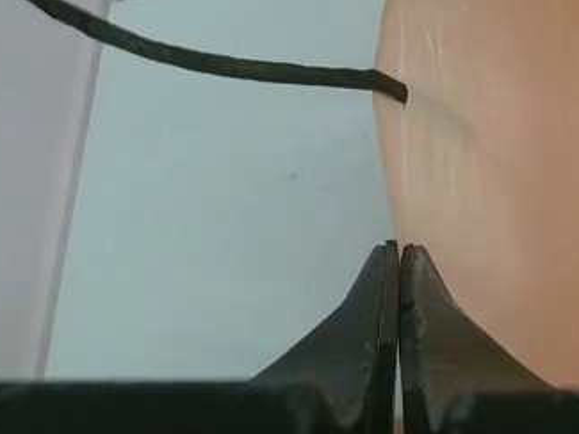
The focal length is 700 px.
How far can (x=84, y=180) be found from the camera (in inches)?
25.13

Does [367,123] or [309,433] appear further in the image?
[367,123]

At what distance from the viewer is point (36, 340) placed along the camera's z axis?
64.5 cm

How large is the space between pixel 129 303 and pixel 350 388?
0.524 meters

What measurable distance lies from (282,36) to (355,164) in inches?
5.04

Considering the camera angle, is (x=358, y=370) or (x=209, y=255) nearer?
(x=358, y=370)

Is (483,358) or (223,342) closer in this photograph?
(483,358)

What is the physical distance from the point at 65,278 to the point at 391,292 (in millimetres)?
561

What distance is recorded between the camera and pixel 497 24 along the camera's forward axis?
207 mm

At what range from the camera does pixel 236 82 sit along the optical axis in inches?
21.66

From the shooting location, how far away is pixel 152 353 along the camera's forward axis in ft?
1.821

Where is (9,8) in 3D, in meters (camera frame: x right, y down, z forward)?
(-0.236, -0.180, 0.629)

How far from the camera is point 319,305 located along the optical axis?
469mm

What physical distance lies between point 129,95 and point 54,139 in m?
0.090

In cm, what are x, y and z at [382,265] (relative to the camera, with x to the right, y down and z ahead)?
(1.7, 0.9, 12.4)

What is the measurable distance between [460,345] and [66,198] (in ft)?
2.006

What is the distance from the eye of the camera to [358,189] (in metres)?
0.466

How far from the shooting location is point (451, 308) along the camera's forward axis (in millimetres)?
101

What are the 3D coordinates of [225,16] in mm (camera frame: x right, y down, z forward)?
(-51, -162, 570)

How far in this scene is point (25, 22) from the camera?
0.639 meters

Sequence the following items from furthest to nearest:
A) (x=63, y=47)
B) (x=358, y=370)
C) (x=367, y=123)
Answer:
(x=63, y=47), (x=367, y=123), (x=358, y=370)

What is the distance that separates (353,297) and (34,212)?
58.8 cm

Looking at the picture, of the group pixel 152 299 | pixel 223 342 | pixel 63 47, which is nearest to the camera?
pixel 223 342
